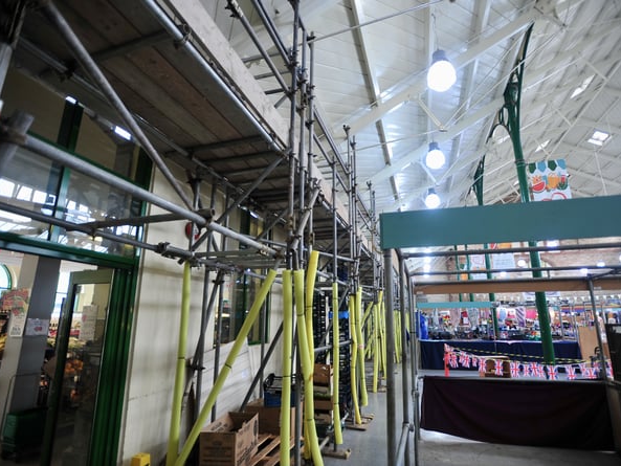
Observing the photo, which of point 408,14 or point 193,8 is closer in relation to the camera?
point 193,8

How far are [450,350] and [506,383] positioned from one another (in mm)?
8482

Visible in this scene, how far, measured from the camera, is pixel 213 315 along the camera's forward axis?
5182 mm

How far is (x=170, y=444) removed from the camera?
3.47 m

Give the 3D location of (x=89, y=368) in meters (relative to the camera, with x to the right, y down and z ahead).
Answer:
(-2.46, 1.51, 3.90)

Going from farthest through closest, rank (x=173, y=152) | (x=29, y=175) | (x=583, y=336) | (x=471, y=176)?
(x=471, y=176) → (x=583, y=336) → (x=173, y=152) → (x=29, y=175)

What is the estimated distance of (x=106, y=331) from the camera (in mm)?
3562

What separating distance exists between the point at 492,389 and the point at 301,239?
439 cm

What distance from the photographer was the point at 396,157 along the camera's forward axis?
447 inches

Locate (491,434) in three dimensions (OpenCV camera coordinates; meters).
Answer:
(2.95, 3.27, 5.41)

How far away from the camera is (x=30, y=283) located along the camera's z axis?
5744 mm

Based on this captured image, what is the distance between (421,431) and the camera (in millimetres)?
6229

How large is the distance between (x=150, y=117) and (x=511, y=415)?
6595 millimetres

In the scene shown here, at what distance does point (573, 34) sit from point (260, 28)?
1020 centimetres

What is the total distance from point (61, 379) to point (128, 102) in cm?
298

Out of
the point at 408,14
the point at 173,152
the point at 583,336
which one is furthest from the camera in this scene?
the point at 583,336

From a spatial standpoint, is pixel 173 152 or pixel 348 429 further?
pixel 348 429

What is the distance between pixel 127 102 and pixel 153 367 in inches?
110

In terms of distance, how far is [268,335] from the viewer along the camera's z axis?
695 cm

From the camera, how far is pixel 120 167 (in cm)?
389

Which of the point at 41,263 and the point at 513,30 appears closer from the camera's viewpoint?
the point at 41,263

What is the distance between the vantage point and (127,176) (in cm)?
390

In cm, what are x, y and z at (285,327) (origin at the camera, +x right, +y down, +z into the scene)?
(-24, 90, 325)
